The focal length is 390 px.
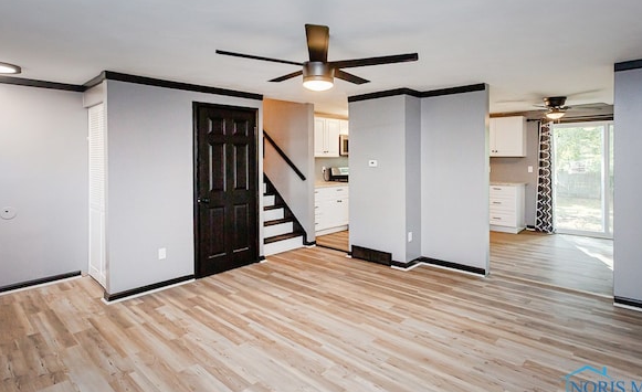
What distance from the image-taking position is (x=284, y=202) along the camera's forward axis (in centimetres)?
667

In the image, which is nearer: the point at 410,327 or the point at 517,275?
the point at 410,327

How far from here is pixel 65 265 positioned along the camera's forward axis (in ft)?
15.9

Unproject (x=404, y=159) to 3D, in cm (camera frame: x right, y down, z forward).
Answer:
(108, -47, 504)

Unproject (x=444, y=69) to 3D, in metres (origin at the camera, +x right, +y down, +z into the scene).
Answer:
(1.24, -1.27, 3.94)

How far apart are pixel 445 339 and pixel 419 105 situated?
3187 mm

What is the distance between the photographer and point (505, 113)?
25.6 ft

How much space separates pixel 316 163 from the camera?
27.0ft

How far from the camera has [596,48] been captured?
3.20 meters

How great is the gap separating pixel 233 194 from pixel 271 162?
5.87ft

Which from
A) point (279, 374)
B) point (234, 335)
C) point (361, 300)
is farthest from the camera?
point (361, 300)

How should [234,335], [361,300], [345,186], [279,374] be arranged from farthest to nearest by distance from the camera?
[345,186] > [361,300] > [234,335] > [279,374]

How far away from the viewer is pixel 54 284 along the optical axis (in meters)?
4.67

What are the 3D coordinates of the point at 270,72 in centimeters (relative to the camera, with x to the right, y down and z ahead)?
(-52, -128, 412)

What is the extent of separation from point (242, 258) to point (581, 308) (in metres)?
3.94

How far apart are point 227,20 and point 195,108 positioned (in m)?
2.34

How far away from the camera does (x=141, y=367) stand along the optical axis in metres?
2.81

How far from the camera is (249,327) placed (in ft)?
11.3

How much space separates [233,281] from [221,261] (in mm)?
453

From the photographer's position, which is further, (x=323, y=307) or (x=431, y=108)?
(x=431, y=108)

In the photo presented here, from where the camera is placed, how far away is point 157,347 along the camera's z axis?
3.11 meters

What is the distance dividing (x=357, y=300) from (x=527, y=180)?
17.8 ft

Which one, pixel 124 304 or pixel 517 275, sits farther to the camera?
pixel 517 275
